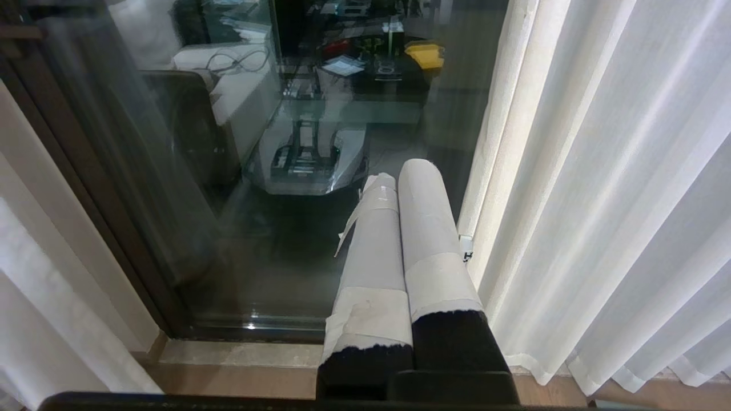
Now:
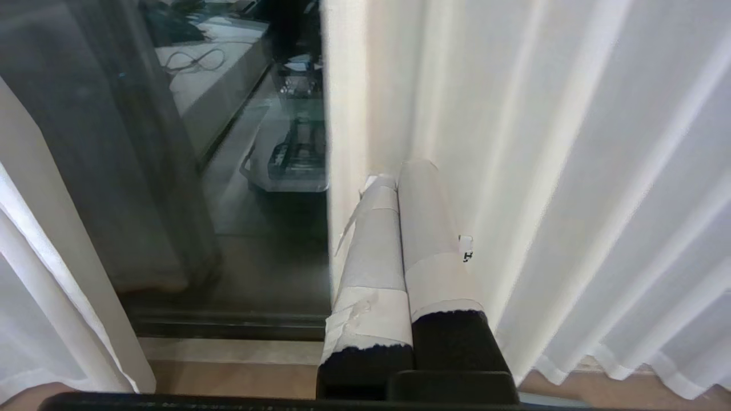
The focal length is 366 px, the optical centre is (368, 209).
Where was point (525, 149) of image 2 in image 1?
[663, 152]
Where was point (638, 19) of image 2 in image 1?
out of view
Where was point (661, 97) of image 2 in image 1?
out of view
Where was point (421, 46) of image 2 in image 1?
[594, 49]
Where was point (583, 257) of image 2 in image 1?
[695, 259]
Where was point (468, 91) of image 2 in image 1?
[620, 94]
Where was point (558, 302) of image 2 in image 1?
[655, 304]
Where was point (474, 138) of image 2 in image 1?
[613, 141]
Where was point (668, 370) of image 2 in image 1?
out of view
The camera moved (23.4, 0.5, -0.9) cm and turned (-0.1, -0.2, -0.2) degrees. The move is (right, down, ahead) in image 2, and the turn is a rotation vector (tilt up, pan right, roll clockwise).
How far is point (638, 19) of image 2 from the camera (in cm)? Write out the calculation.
In image 1: out of view, so can't triangulate
Depth ≈ 49.2 cm
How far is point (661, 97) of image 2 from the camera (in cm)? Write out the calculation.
In image 1: out of view, so can't triangulate
Depth ≈ 54.0 cm
